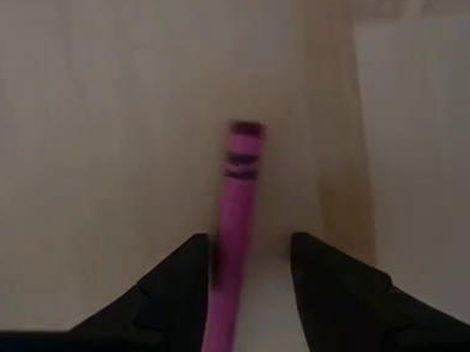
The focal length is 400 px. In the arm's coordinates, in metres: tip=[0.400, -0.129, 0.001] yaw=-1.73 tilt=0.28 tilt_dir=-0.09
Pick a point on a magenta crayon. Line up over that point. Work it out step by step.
Magenta crayon: pixel (238, 236)
Going straight down, the gripper lands at: (258, 253)
Gap right in the picture: about -0.006 m
Gap up in the picture: about 0.006 m
Picture right, in the arm's axes = (cos(yaw), sin(yaw)) = (cos(-1.73), sin(-1.73)) = (-0.159, -0.987)
Picture up, in the arm's axes = (-sin(yaw), cos(yaw)) = (0.987, -0.159)
Move = gap right * picture right + gap up * picture up = -0.006 * (-0.159, -0.987) + 0.006 * (0.987, -0.159) = (0.007, 0.005) m
New position = tip + move = (0.400, -0.129) + (0.007, 0.005) = (0.407, -0.124) m
Distance to move = sqrt(0.007^2 + 0.005^2) = 0.009 m
Lined up to begin with (within 0.02 m)? 0.009 < 0.02, so yes
